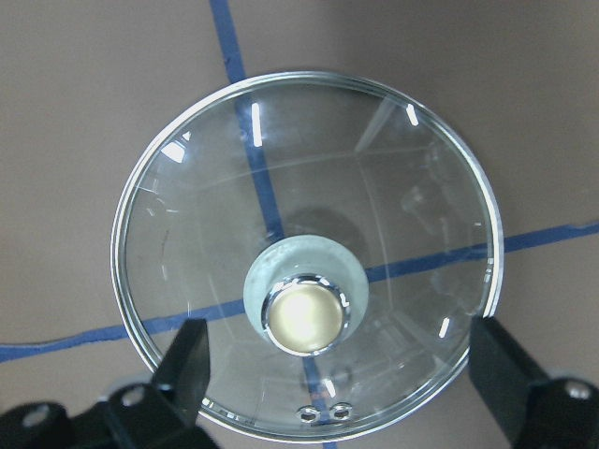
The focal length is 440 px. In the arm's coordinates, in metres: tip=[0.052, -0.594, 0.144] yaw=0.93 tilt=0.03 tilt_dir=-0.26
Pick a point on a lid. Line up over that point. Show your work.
Lid: at (306, 212)
Spot straight below the gripper: (331, 273)
Error right in the picture ~ -0.013 m
Error up in the picture ~ 0.019 m
Picture right, in the arm's axes = (cos(yaw), sin(yaw)) = (cos(0.93), sin(0.93)) = (0.598, 0.802)
Picture up, in the arm's axes = (-sin(yaw), cos(yaw)) = (-0.802, 0.598)
Move = error right * picture right + error up * picture up = -0.013 * (0.598, 0.802) + 0.019 * (-0.802, 0.598) = (-0.023, 0.001) m
Target = tip + move = (0.052, -0.594) + (-0.023, 0.001) = (0.029, -0.593) m
Distance to move = sqrt((-0.023)**2 + 0.001**2) = 0.023 m
Lined up before moving (within 0.02 m)? 0.023 >= 0.02, so no
